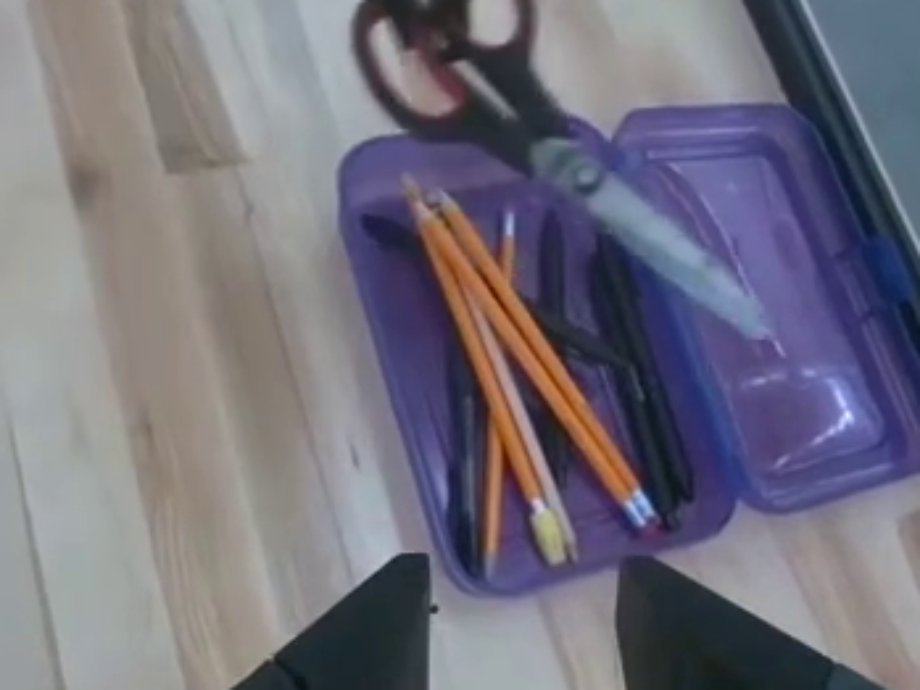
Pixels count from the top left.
1. If you had to point to where the box @ [639, 356] is, would you point left or right of centre?
right
2. If the picture loses rows of pixels from its bottom, does the pencils @ [502, 370] outlast the scissors @ [562, 156]?
no
